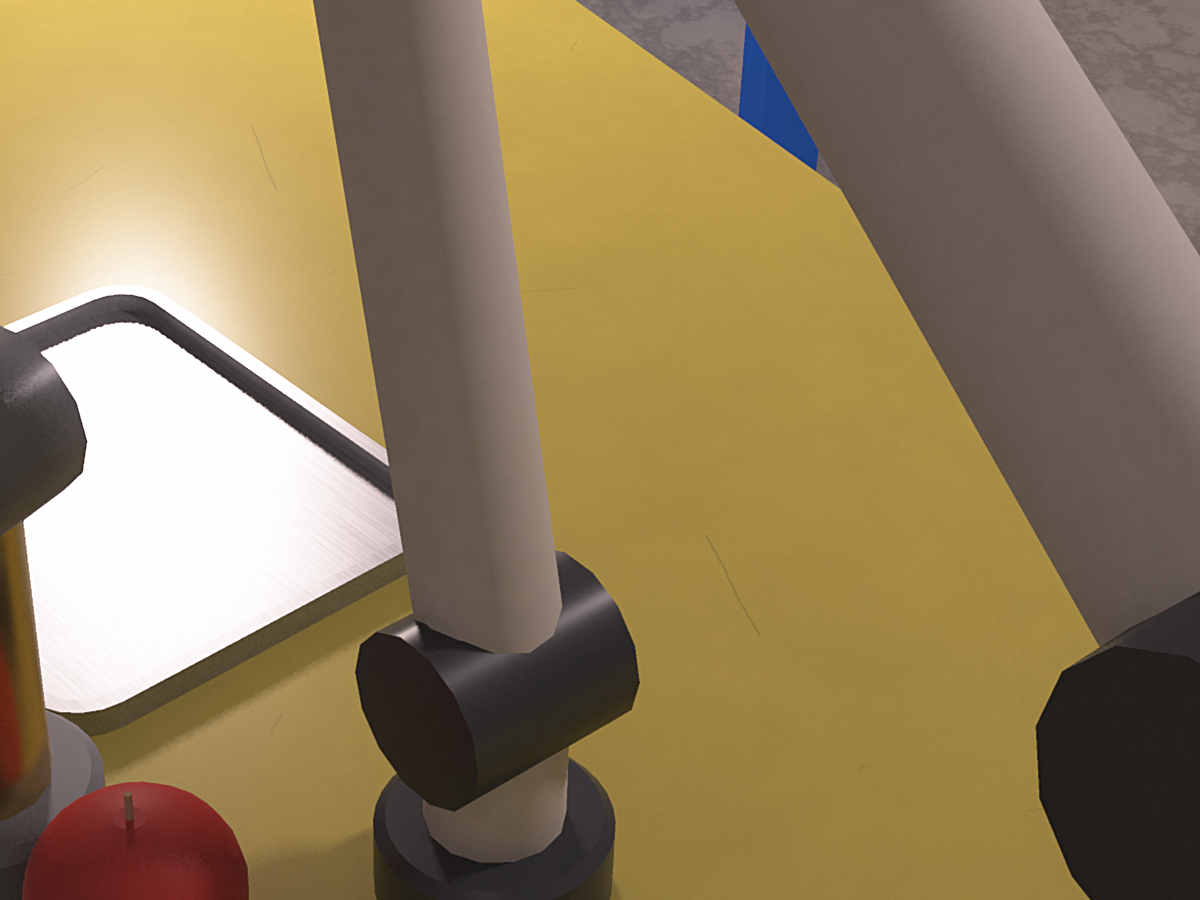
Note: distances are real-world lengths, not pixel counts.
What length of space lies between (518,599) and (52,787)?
0.602ft

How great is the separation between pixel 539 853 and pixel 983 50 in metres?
0.459

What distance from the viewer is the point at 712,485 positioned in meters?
1.065

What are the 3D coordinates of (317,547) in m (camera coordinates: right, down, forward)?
(-0.110, 0.038, 1.018)

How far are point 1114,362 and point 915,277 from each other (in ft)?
0.135

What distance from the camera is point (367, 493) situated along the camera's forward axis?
1047mm

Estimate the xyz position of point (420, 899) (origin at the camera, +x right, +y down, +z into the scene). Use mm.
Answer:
(-57, 144, 835)

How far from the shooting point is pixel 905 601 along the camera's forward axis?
1010 millimetres

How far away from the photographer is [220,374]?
1.110m

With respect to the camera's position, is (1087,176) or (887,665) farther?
(887,665)

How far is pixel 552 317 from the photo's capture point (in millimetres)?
1161

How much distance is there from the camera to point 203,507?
1.035m

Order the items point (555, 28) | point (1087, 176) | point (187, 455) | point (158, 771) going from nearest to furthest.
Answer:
point (1087, 176) < point (158, 771) < point (187, 455) < point (555, 28)

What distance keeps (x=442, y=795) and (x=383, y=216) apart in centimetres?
19.0

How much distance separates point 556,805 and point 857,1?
0.441 meters

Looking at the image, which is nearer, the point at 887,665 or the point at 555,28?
the point at 887,665

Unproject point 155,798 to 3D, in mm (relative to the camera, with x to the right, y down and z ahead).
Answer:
(-139, 109, 816)

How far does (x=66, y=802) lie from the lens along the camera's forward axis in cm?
85.4

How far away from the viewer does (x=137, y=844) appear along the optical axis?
79.9cm

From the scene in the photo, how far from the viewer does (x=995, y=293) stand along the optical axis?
42.5 centimetres

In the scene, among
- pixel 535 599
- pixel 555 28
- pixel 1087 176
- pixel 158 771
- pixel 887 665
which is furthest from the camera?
pixel 555 28

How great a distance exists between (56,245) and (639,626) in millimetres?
368

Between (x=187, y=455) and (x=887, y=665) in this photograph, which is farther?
(x=187, y=455)
